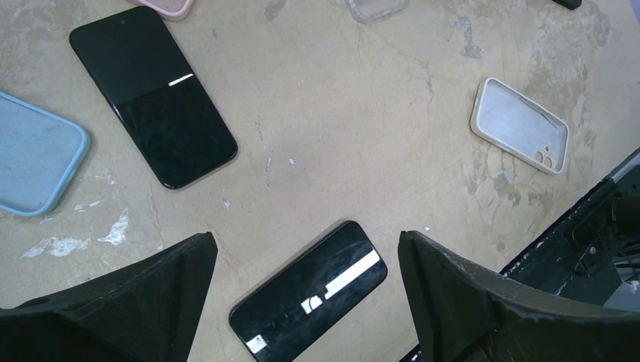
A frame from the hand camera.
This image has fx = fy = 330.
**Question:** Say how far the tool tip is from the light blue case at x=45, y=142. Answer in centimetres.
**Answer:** 22.9

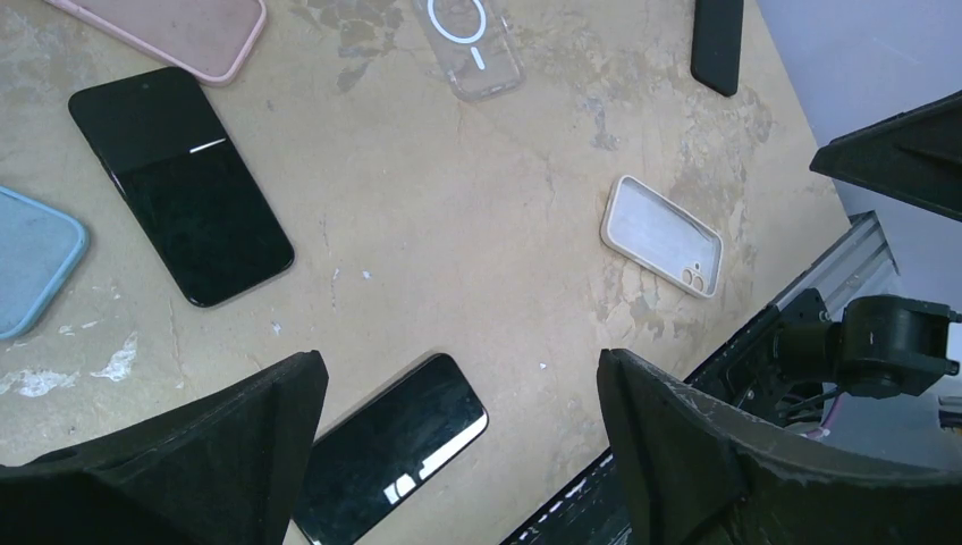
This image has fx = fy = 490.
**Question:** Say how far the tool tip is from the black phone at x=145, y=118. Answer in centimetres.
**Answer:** 28.3

